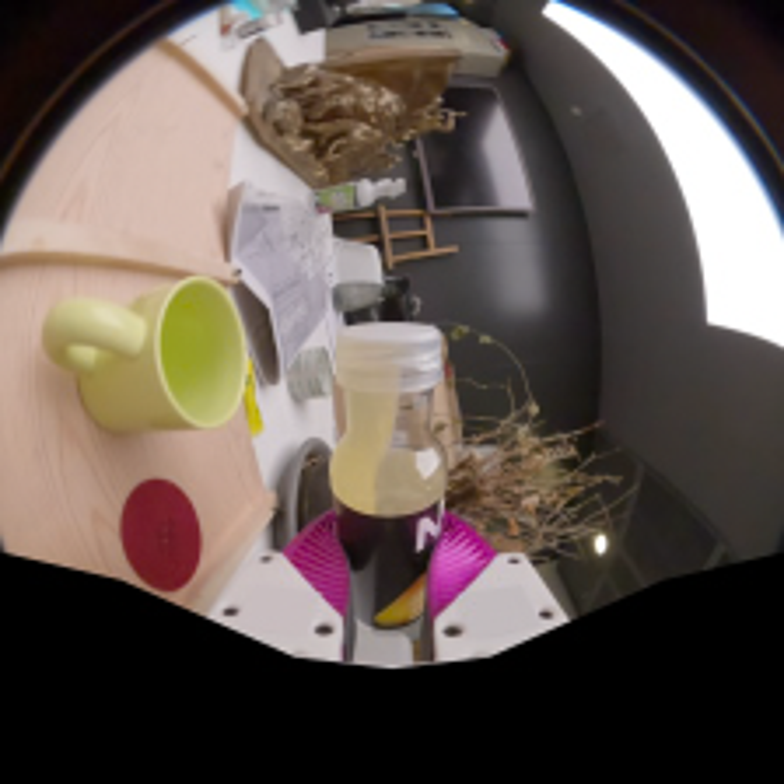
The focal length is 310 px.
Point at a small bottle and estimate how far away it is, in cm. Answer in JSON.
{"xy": [386, 470], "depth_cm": 9.7}
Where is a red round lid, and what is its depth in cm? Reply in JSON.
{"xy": [162, 533], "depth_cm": 15.4}
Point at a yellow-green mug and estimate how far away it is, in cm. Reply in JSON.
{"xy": [176, 358], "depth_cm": 16.3}
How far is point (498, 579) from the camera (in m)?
0.081
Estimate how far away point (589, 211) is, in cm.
197.3
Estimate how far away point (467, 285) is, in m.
2.268
